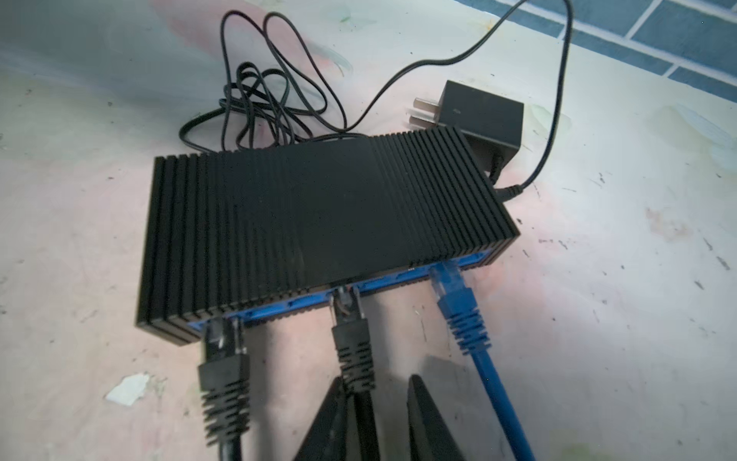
**If this photo were flipped horizontally, which side of the blue plug near (459, 307) would the matching black plug near (223, 359) appear on, left or right?**
right

**Which way, left or right in the camera's view, would the blue plug near (459, 307) move if kicked on the side turned away from the matching black plug near (223, 359)?**
left

